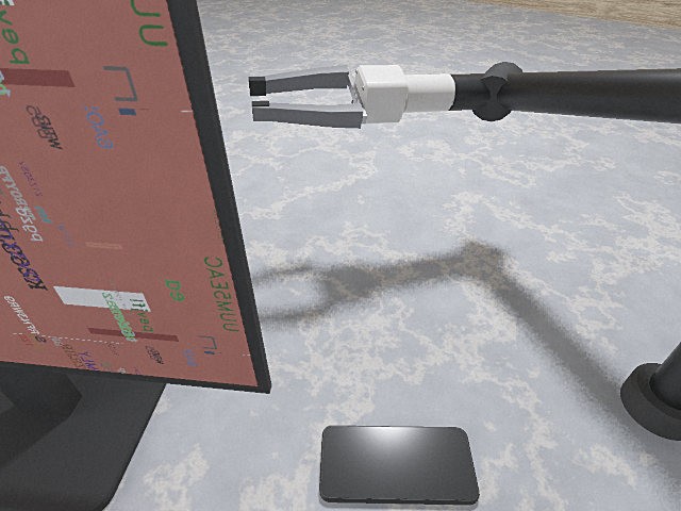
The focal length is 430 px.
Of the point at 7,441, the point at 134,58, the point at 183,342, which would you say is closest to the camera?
the point at 134,58

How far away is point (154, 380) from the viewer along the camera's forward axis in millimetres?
364

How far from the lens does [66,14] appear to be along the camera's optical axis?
0.576ft

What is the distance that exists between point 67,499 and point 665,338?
695 mm

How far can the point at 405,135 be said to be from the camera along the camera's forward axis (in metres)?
0.977

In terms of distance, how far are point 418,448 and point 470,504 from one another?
0.065 meters

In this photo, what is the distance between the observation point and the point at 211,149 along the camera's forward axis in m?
0.210

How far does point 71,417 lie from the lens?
0.453m

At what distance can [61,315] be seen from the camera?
1.036 ft

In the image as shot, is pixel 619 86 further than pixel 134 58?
Yes

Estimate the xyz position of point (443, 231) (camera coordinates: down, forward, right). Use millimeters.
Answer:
(-40, 709, 171)

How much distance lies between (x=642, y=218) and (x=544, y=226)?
7.00 inches

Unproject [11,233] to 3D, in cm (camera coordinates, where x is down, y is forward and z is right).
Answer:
(-1.4, 26.4, -20.5)

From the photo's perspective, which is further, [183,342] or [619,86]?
[619,86]

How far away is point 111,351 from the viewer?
341 mm

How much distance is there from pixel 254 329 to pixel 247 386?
7.9cm

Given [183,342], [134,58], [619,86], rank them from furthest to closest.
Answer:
[619,86] → [183,342] → [134,58]

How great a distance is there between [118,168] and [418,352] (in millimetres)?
406

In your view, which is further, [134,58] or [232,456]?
[232,456]

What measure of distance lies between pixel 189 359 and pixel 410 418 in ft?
0.823

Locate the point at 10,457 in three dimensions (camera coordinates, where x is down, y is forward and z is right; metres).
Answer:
(0.200, 0.422, -0.328)

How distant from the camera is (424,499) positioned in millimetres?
394

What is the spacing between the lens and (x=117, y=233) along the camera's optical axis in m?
0.254
